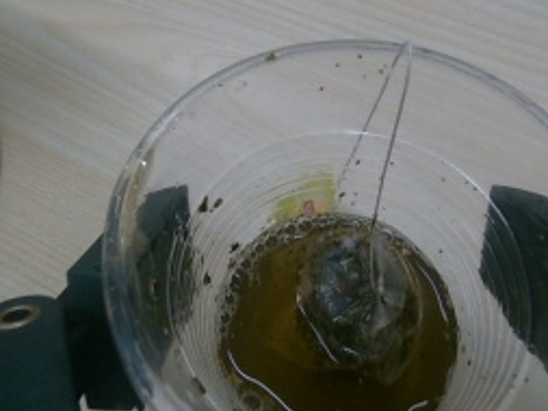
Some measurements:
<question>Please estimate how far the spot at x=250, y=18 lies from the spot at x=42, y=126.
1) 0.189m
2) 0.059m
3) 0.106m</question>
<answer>3)</answer>
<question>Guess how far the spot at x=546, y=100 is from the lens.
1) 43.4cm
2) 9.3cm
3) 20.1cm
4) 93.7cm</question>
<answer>3)</answer>
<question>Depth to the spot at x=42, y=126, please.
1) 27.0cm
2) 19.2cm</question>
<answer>2)</answer>
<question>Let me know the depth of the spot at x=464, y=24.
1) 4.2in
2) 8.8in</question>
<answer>2)</answer>
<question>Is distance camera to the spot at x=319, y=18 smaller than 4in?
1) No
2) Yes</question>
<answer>1)</answer>
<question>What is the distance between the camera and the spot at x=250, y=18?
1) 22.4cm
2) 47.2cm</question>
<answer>1)</answer>
